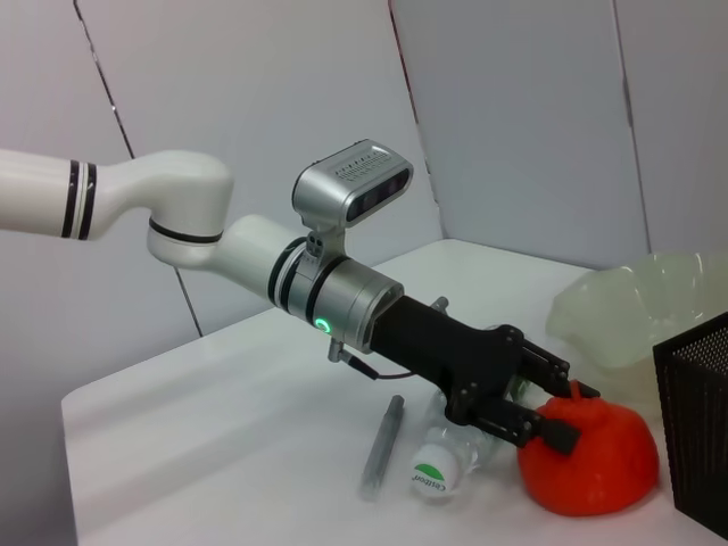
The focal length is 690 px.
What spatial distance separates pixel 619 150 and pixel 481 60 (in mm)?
226

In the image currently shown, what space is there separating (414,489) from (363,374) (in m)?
0.209

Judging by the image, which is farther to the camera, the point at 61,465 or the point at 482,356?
the point at 61,465

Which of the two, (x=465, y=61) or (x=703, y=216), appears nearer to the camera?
(x=703, y=216)

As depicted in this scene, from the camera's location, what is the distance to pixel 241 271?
1.687 ft

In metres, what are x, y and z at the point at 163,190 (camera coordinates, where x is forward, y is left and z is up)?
(0.484, 0.146, 0.059)

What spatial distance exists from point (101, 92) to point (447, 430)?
61.7 centimetres

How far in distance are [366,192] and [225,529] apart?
0.899ft

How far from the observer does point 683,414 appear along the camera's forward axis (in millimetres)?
383

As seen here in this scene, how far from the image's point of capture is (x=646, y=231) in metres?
0.721

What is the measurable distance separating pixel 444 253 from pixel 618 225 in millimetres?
306

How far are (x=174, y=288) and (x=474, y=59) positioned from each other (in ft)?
1.618

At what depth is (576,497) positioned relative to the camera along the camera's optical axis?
0.426m

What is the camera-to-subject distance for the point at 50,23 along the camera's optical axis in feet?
2.644

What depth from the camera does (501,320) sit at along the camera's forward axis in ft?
2.431

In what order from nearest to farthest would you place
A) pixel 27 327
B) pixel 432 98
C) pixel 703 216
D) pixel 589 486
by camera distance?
pixel 589 486
pixel 703 216
pixel 27 327
pixel 432 98

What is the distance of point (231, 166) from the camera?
3.049 ft

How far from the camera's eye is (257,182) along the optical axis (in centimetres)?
94.7

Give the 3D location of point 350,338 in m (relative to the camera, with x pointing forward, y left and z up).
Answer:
(0.483, 0.015, -0.045)

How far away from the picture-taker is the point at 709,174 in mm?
628

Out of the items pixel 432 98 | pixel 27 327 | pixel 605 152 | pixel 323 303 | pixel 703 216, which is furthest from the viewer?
pixel 432 98

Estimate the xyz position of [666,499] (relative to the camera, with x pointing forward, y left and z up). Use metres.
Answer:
(0.430, -0.181, -0.139)

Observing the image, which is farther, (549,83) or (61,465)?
(61,465)
